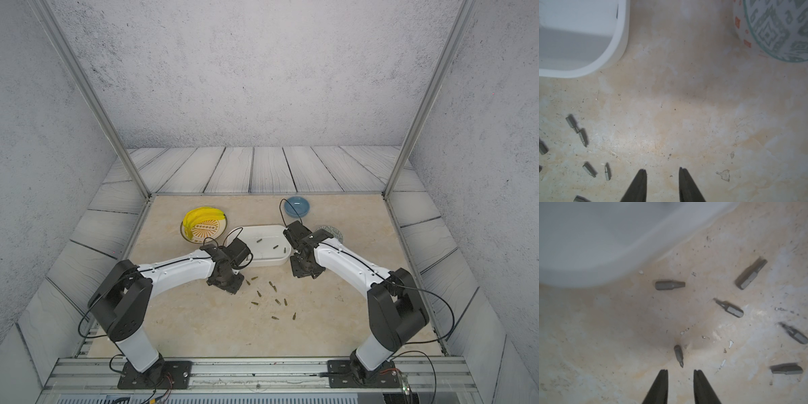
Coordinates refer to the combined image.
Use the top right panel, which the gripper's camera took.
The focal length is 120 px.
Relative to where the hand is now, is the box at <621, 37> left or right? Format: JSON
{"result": "left"}
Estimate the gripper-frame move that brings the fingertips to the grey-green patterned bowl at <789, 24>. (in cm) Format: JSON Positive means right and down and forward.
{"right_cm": 15.0, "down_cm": -10.2, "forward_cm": 10.6}
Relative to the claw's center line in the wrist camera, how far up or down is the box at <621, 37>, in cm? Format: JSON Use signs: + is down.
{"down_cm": -8.8}
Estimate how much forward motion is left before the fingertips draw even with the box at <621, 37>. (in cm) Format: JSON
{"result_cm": 4.0}
